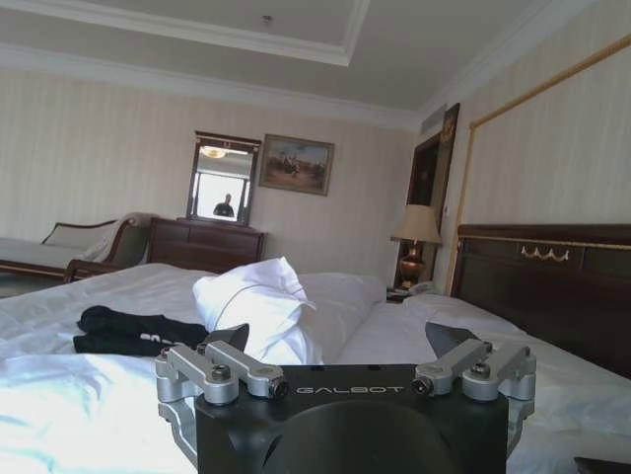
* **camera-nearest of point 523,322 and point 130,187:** Point 523,322.
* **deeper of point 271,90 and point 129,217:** Point 271,90.
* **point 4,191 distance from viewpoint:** 4.26 m.
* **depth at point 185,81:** 4.33 m.
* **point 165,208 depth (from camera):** 4.38 m.
